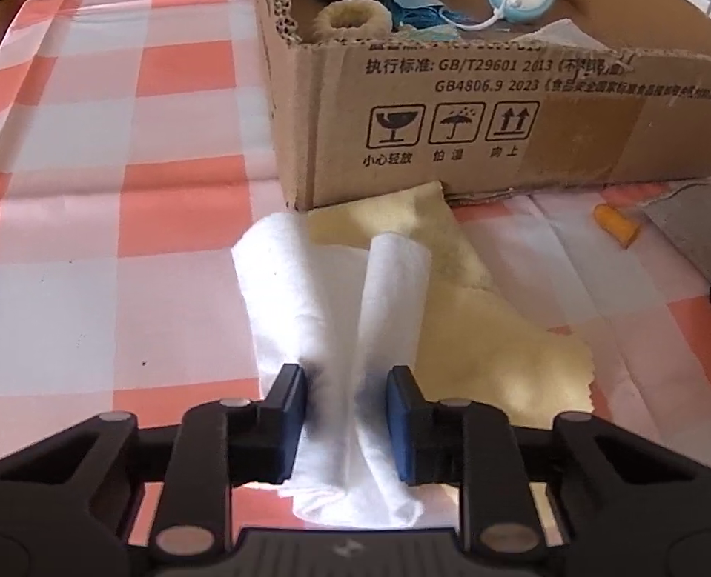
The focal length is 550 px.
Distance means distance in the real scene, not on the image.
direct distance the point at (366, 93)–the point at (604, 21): 11 inches.
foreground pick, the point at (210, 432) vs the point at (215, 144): The point at (210, 432).
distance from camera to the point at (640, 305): 8 inches.
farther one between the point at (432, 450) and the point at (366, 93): The point at (366, 93).
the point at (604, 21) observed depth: 14 inches.
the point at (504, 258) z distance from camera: 9 inches.
